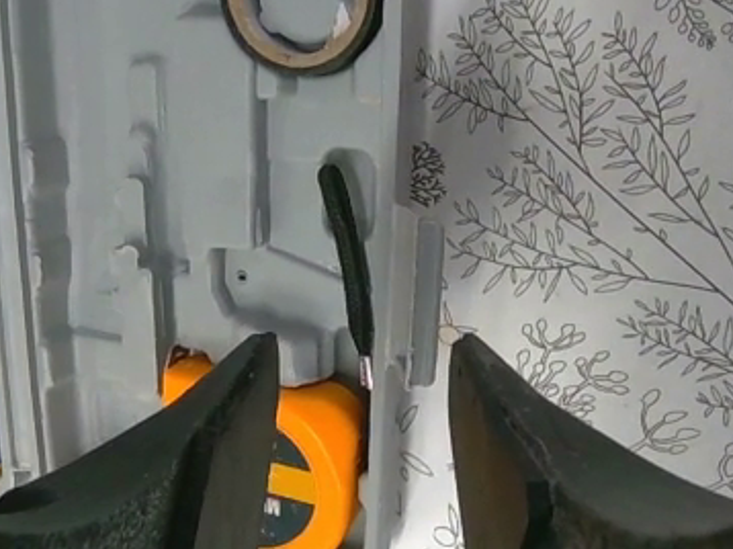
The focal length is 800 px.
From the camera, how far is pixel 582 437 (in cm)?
9.5

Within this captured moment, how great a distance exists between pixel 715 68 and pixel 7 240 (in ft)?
0.67

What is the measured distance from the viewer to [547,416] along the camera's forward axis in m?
0.10

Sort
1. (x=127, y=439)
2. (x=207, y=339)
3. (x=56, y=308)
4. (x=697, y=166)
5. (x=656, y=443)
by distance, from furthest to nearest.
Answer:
(x=56, y=308)
(x=207, y=339)
(x=656, y=443)
(x=697, y=166)
(x=127, y=439)

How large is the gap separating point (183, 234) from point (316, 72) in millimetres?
68

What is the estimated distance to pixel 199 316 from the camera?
0.23 meters

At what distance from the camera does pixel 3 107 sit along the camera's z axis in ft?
0.76

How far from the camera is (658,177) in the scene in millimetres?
194

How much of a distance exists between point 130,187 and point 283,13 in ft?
0.24

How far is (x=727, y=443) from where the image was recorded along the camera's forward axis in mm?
205

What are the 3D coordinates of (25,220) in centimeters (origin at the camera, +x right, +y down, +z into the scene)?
(-10.5, -1.7, 24.6)

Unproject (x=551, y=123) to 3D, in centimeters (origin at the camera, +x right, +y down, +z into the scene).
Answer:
(4.6, -3.8, 20.0)

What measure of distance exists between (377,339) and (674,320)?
76mm

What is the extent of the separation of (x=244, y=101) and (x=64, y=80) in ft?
0.23

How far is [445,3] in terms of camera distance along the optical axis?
0.661 ft

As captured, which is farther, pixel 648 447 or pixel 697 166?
pixel 648 447

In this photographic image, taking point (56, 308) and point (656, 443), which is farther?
point (56, 308)

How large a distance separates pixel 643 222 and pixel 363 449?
3.82 inches

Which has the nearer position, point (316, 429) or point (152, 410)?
point (316, 429)

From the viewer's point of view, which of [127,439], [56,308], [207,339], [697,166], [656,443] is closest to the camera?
[127,439]

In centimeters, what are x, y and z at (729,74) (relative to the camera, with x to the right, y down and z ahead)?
(8.4, -4.6, 18.3)

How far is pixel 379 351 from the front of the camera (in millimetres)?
213

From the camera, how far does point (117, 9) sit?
0.758 ft
